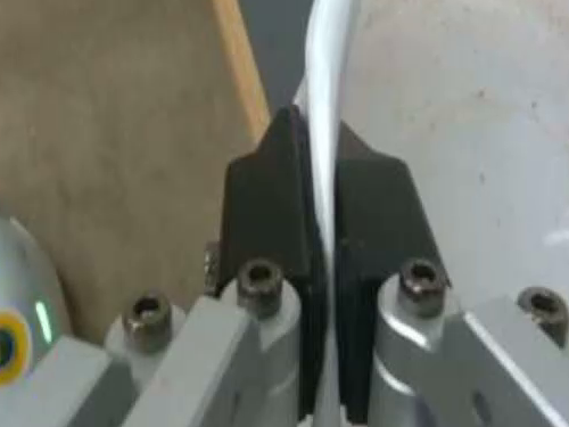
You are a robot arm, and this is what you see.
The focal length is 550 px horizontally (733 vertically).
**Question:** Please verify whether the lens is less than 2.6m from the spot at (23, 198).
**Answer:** Yes

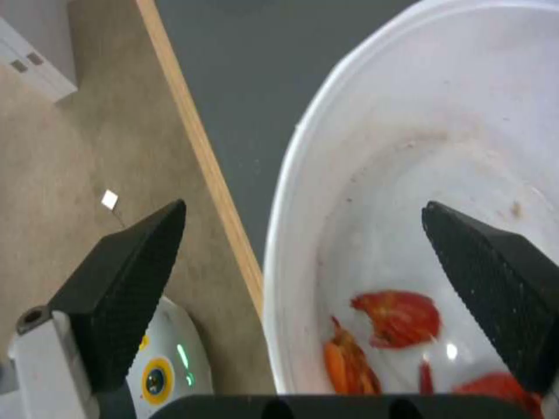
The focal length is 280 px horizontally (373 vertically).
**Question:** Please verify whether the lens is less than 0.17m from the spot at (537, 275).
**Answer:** Yes

